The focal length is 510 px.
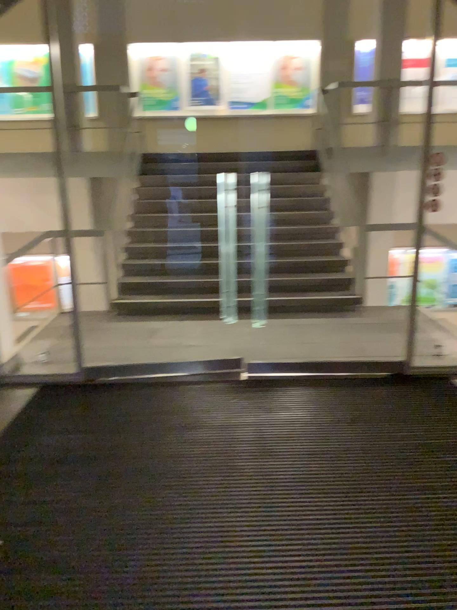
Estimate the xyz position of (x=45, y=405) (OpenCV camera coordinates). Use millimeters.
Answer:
(-1267, 741, 3516)

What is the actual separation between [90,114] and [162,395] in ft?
6.72

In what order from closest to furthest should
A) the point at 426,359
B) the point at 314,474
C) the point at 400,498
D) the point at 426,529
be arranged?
the point at 426,529 → the point at 400,498 → the point at 314,474 → the point at 426,359

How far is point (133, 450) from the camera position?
293 centimetres

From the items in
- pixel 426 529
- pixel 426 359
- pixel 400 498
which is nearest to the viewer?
pixel 426 529

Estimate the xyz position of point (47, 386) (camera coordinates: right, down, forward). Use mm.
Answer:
(-1359, 662, 3820)

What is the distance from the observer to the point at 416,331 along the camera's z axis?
467cm

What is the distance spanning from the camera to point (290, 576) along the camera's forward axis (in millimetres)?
2006

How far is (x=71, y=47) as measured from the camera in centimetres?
335

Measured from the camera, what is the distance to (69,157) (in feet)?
11.6

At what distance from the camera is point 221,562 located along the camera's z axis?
6.85ft

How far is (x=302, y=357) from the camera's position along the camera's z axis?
13.9ft

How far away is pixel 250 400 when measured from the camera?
3586mm

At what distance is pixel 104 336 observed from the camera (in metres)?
4.86

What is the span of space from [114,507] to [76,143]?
7.89 ft

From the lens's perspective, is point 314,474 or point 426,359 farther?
point 426,359

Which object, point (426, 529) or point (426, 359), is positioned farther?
point (426, 359)

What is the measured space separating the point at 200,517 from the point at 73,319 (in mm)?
2188

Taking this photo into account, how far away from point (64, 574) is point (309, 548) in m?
1.01

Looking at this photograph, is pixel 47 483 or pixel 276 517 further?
pixel 47 483

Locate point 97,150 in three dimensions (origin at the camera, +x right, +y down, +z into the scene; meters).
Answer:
(-0.93, -1.06, 3.62)

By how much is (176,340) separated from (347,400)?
1.78 m

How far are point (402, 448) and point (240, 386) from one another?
131 centimetres
